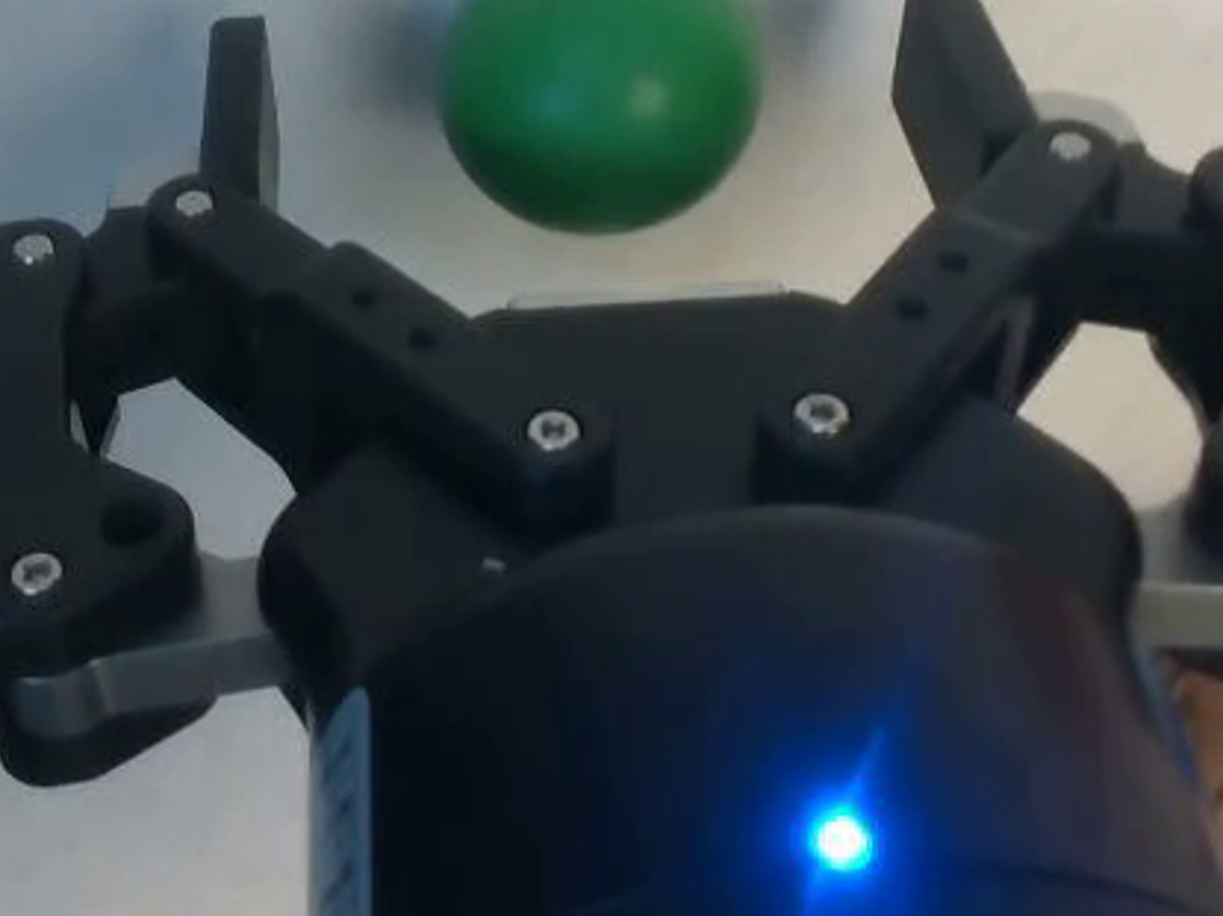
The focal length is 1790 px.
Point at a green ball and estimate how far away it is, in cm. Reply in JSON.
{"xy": [596, 101], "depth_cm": 22.8}
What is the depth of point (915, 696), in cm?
10.6
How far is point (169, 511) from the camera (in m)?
0.15
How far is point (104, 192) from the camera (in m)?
0.29
